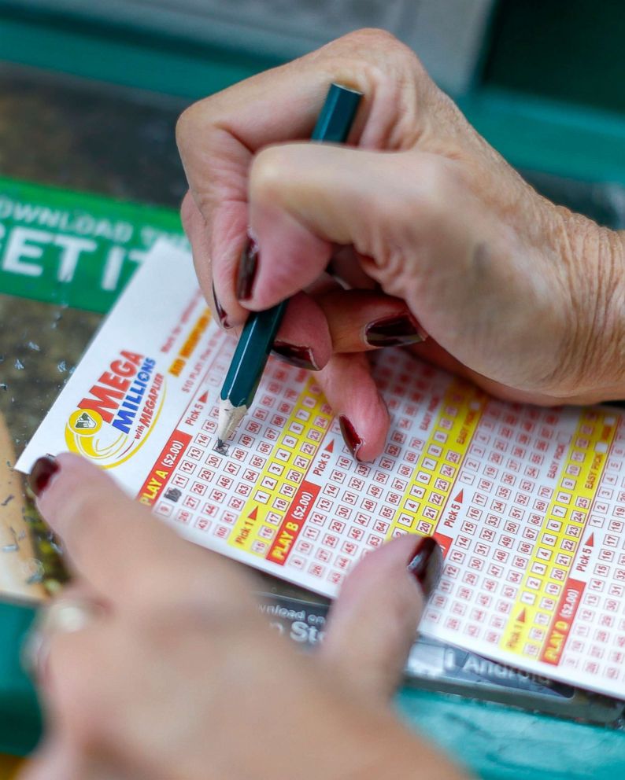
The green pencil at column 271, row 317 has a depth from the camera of 273 mm.
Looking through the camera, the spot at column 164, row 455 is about 276 mm away.
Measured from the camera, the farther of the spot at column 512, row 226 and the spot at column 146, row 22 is the spot at column 146, row 22.
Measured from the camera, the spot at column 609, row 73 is 361 mm away.
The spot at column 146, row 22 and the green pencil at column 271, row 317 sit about 140 mm from each other.
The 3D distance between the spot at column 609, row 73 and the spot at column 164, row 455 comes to 187 mm.
